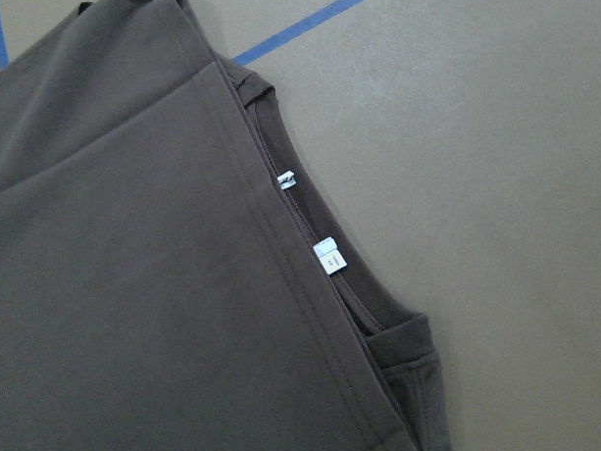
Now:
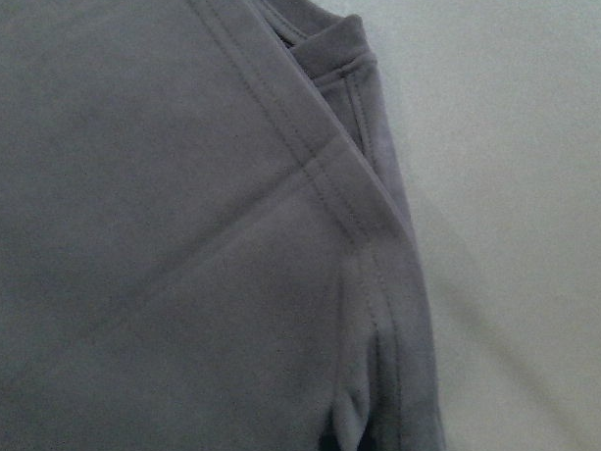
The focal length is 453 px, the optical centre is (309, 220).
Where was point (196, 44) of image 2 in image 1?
[292, 323]
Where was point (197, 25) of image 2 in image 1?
[294, 304]
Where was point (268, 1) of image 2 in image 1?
[351, 287]
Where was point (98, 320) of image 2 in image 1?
out of view
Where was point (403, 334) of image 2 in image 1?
out of view
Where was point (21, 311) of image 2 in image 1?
out of view
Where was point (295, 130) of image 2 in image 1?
[366, 416]
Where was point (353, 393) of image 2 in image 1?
out of view
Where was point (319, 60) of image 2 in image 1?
[389, 353]
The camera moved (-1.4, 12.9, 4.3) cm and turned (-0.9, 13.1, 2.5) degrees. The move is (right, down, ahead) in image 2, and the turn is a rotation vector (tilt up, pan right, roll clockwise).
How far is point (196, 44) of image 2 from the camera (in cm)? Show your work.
In image 1: (292, 323)
Lens distortion: small
Corrected for the turn = (292, 323) rotated by (0.9, -13.1, -2.5) degrees = (190, 322)
Parallax in y = 322 - 44 = 278 px
Pixels from centre = 322 - 220 = 102 px
Depth = (focal length × move down - pixels from centre × move ahead) / parallax = (453 × 12.9 - 102 × 4.3) / 278 = (5843.7 - 438.6) / 278 = 5405.1 / 278 = 19.4 cm
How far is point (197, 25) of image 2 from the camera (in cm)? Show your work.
In image 1: (294, 304)
Lens distortion: small
Corrected for the turn = (294, 304) rotated by (0.9, -13.1, -2.5) degrees = (192, 302)
Parallax in y = 302 - 25 = 277 px
Pixels from centre = 302 - 220 = 82 px
Depth = (focal length × move down - pixels from centre × move ahead) / parallax = (453 × 12.9 - 82 × 4.3) / 277 = (5843.7 - 352.6) / 277 = 5491.1 / 277 = 19.8 cm
